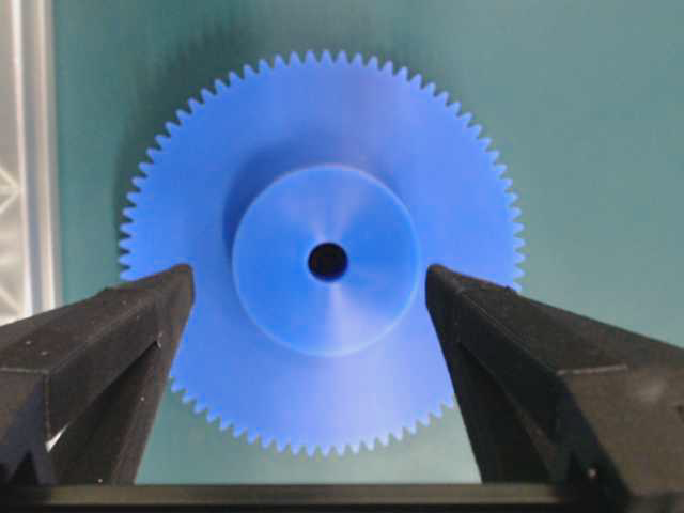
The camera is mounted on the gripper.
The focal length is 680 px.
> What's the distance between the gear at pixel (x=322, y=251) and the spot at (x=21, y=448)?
4.6 inches or so.
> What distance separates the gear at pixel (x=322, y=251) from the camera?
Estimated at 7.6 inches.
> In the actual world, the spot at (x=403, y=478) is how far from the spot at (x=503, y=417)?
Around 3.6 inches, point to point.
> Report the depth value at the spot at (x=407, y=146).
About 7.8 inches from the camera.
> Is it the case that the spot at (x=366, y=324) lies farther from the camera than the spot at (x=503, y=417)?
yes
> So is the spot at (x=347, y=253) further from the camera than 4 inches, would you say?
yes
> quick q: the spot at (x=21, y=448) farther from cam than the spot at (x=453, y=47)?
no
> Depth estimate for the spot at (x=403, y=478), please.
Close to 8.4 inches.
